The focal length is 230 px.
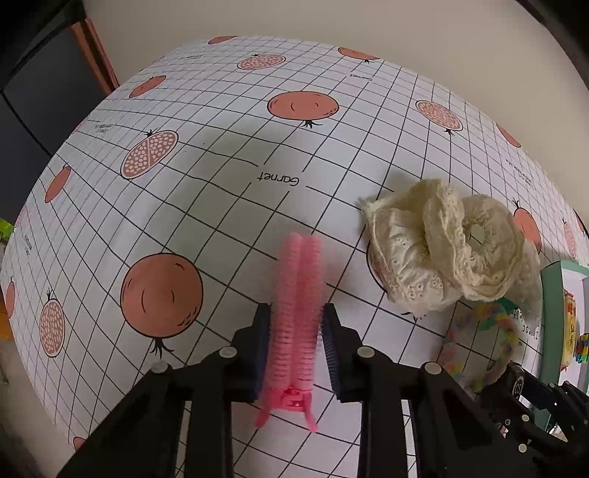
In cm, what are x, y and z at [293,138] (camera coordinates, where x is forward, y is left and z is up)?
(18.4, -0.4, 9.4)

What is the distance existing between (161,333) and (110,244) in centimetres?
9.9

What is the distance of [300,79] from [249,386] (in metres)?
0.301

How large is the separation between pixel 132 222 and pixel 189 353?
4.77 inches

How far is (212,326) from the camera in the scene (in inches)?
5.09

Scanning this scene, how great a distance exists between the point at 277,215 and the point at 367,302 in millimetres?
84

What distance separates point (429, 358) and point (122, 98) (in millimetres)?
546

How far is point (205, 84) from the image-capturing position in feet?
0.772

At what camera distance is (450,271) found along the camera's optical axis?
0.317 ft

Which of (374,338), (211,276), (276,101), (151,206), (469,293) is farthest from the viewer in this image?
(276,101)

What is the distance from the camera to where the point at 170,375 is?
6.0 cm

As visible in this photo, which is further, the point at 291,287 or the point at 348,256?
the point at 348,256

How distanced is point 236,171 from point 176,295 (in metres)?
0.106

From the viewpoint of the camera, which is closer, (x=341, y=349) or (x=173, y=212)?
(x=341, y=349)

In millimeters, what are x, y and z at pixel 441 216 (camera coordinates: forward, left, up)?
(104, -85, 16)

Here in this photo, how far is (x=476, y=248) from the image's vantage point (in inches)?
5.44

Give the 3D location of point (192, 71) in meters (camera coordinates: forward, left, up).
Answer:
(0.260, 0.158, 0.282)

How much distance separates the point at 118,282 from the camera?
0.142 meters

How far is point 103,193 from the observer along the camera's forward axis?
17.7cm

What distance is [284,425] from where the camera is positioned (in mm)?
104

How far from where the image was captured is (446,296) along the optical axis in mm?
103

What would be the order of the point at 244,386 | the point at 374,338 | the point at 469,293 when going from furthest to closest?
1. the point at 374,338
2. the point at 469,293
3. the point at 244,386

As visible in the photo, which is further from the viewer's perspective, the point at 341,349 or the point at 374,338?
the point at 374,338
